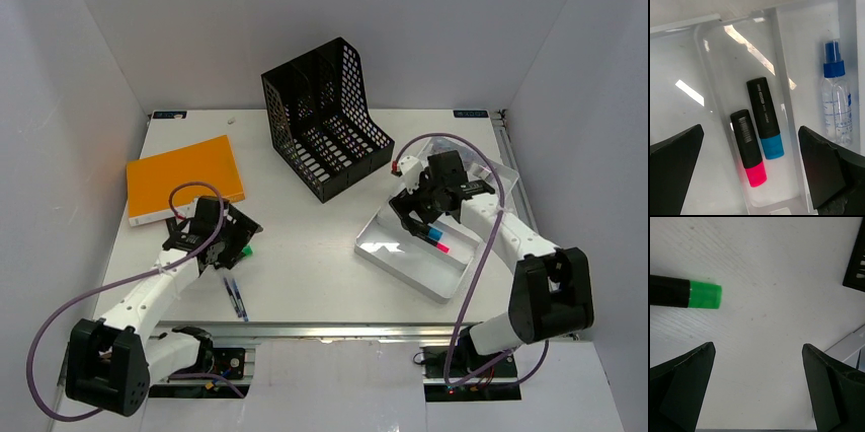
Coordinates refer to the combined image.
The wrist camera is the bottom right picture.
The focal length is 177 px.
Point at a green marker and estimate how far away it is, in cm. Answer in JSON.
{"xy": [673, 294], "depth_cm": 15.3}
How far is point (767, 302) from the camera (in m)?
0.234
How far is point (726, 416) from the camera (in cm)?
29.7
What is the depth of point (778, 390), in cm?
34.9
